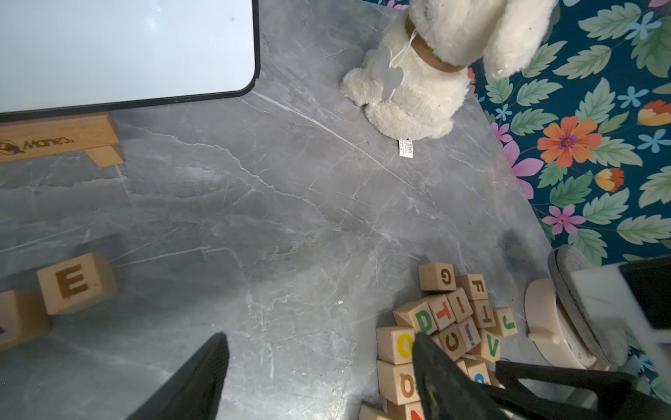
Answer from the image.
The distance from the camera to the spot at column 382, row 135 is 36 centimeters.
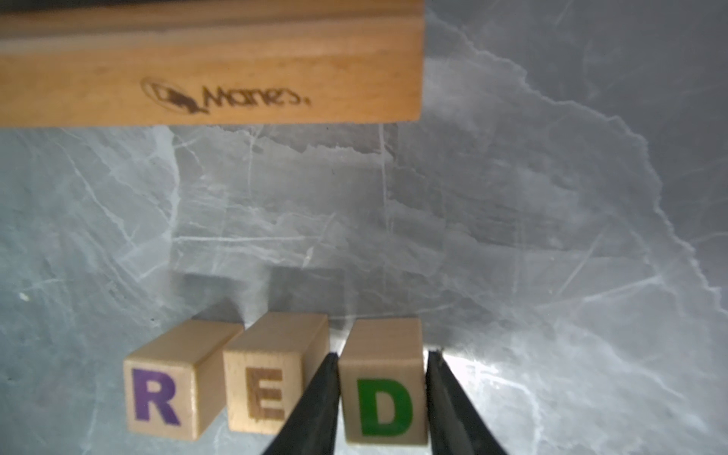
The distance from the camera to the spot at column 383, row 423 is 9 centimeters.
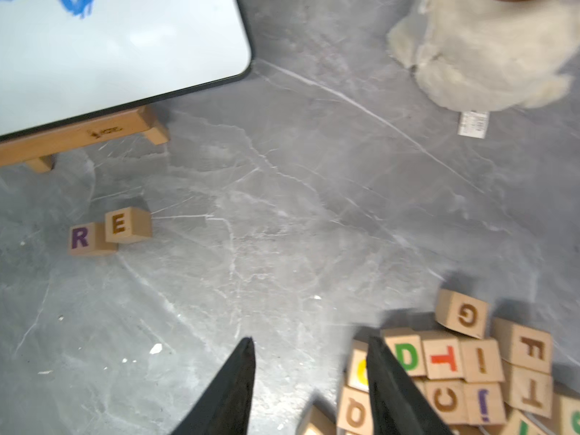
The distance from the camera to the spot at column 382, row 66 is 29 centimeters.
